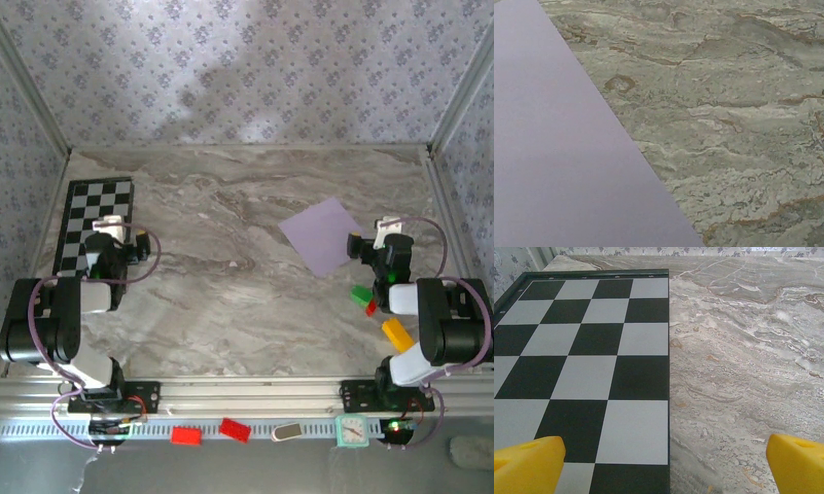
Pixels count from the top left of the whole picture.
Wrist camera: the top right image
[request] The sheet located at (x=498, y=171) within 21 cm of the fingers' ends?
[reply] Yep.
